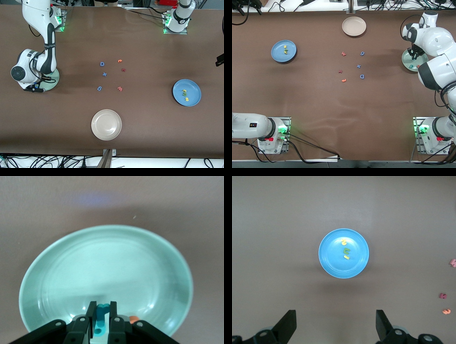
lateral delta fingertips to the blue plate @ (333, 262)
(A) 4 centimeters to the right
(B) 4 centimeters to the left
(B) 4 centimeters to the left
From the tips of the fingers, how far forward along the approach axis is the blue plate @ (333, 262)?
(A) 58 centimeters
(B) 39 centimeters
(B) 39 centimeters
